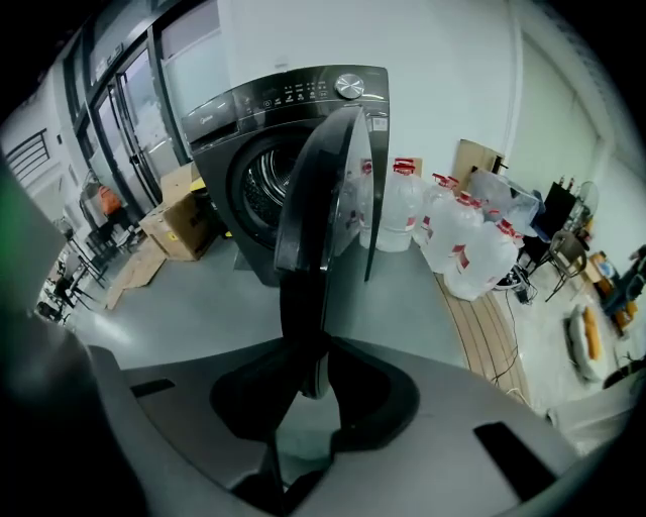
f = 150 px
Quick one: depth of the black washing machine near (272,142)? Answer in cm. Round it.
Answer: About 33 centimetres.
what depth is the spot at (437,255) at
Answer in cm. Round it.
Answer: About 79 centimetres.
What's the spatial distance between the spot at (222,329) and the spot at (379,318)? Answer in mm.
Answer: About 784 millimetres.
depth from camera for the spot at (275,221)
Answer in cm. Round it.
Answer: About 59 centimetres.
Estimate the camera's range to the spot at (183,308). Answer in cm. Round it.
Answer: About 77 centimetres.
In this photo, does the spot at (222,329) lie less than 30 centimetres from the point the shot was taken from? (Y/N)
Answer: N.
